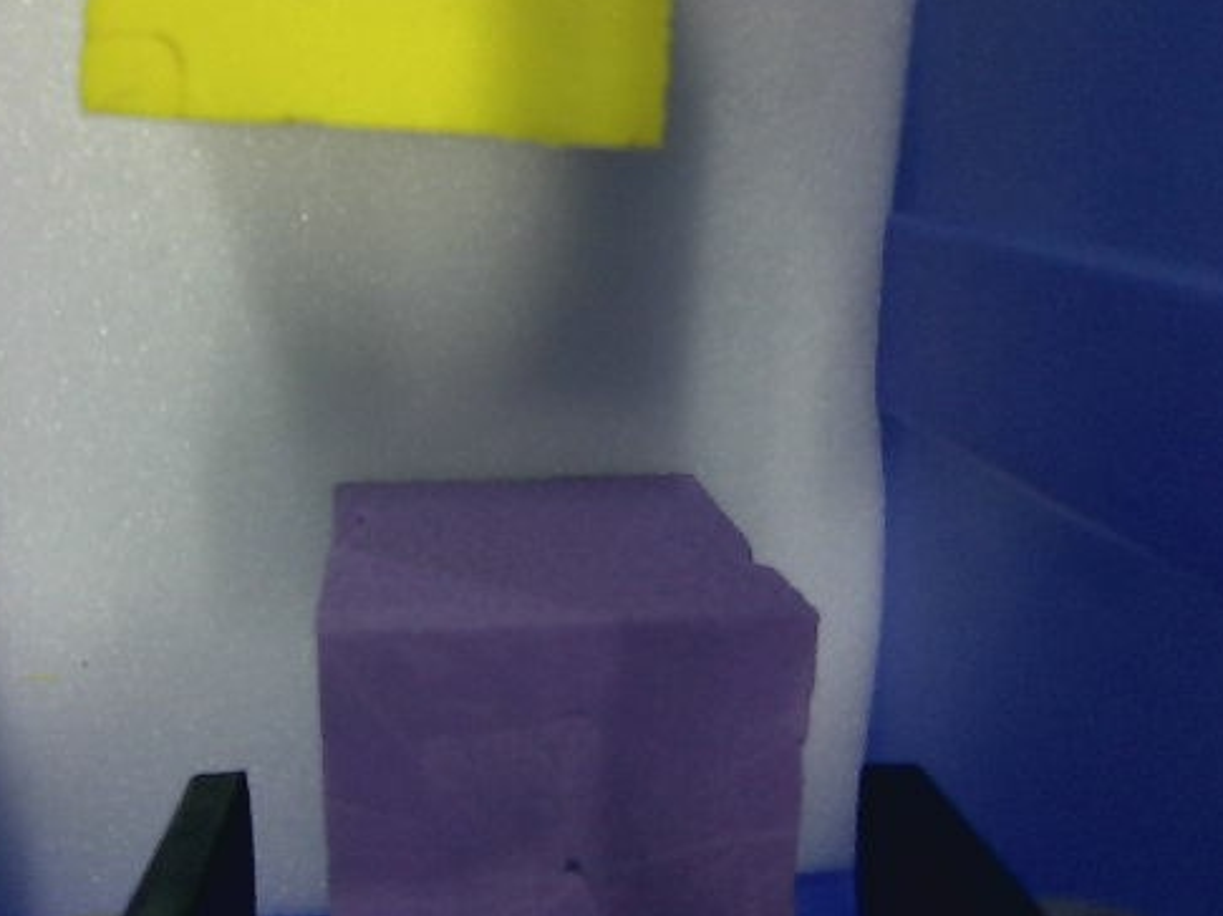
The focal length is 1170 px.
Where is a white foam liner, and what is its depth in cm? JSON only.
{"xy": [23, 490], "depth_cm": 18.8}
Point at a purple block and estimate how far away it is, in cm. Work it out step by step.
Pixel: (558, 735)
Edge pixels: (324, 736), (805, 736)
Size in pixels = 805 − 324 = 481 px
Real size ≈ 5.7 cm
Depth = focal length × real size ÷ size in pixels = 1170 × 5.7 ÷ 481 = 13.9 cm
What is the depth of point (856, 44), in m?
0.181
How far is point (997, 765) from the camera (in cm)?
16.9
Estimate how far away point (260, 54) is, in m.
0.117
